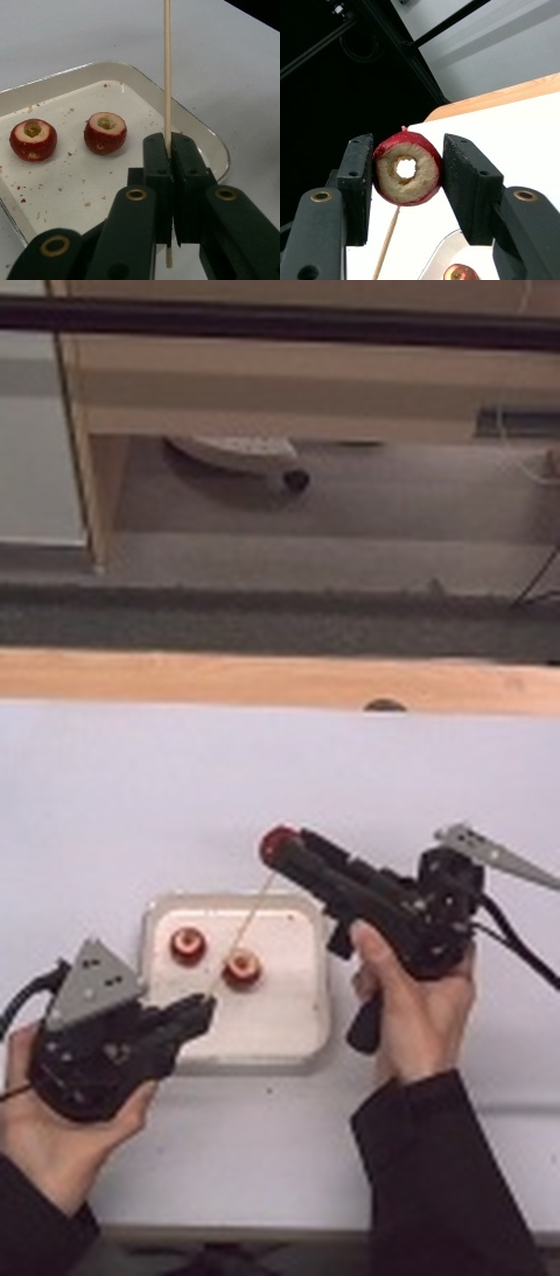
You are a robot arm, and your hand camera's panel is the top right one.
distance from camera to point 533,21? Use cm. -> 153 centimetres
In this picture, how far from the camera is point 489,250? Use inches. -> 9 inches
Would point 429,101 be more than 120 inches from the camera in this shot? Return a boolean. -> false
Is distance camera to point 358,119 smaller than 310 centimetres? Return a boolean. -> true
